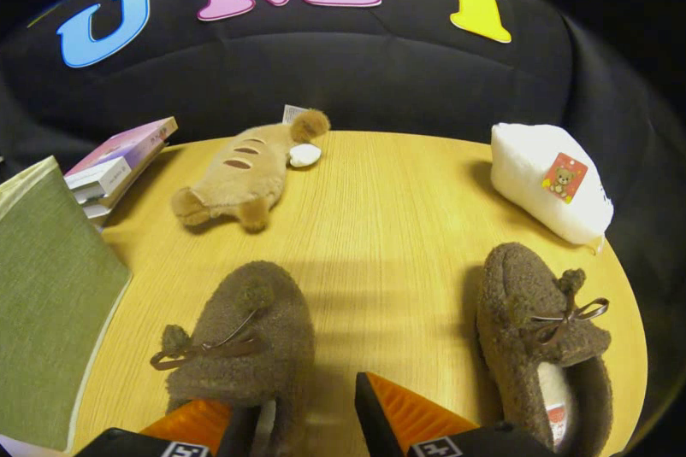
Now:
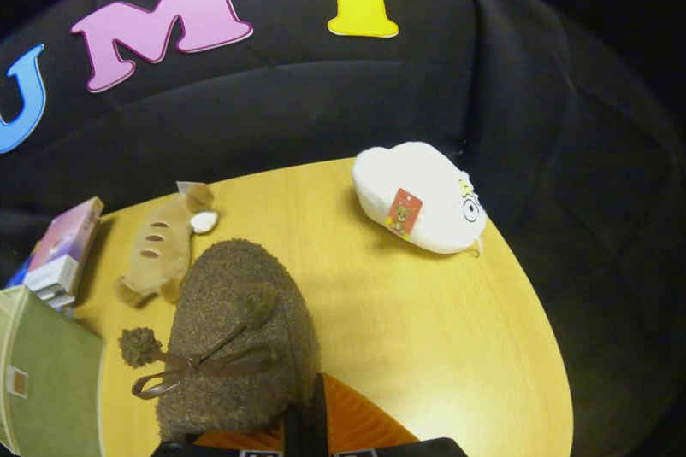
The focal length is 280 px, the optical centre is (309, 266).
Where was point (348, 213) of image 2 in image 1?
[471, 184]
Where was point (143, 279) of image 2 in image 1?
[220, 190]
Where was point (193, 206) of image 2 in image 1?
[299, 133]
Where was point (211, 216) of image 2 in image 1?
[315, 152]
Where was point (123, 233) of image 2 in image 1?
[194, 157]
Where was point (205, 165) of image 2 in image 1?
hidden
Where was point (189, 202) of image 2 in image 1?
[294, 128]
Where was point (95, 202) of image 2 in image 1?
[169, 121]
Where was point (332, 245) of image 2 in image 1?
[459, 207]
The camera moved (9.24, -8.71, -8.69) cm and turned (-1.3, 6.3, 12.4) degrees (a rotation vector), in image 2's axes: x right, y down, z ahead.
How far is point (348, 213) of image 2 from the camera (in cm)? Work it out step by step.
In image 1: (471, 184)
Lens distortion: too large to triangulate
Estimated depth ≈ 43.7 cm
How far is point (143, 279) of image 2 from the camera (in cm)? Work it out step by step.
In image 1: (220, 190)
Lens distortion: too large to triangulate
Estimated depth ≈ 34.3 cm
